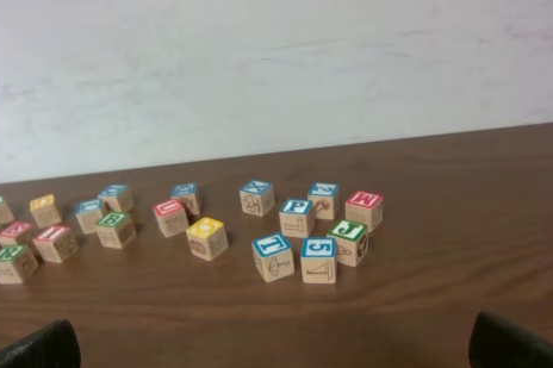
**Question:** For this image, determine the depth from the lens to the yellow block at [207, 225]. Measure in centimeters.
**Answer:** 40.2 centimeters.

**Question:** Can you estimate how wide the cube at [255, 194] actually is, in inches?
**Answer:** 1.5 inches.

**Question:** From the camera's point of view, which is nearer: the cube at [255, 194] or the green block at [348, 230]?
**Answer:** The green block.

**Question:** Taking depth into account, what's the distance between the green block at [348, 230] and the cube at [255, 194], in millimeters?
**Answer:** 128 millimeters.

